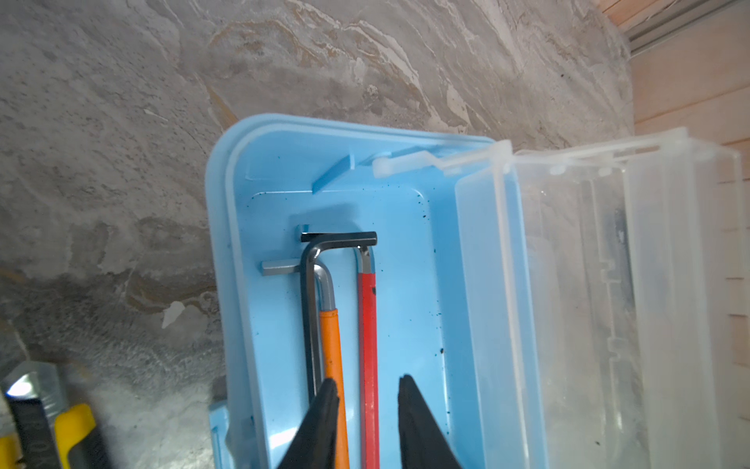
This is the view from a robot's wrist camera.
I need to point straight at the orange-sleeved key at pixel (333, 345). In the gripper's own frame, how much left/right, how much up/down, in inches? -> Left: 0.8 in; down: 1.5 in
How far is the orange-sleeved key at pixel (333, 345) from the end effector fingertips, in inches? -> 2.8 in
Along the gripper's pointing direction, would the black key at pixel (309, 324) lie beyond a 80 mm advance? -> No
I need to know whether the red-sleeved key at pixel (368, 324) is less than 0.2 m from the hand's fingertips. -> Yes
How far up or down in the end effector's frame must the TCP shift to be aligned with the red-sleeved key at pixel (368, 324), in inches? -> Down: 1.4 in
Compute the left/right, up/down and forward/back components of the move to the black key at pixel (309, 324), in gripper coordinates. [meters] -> Left: 0.033 m; down: 0.022 m; forward: 0.057 m
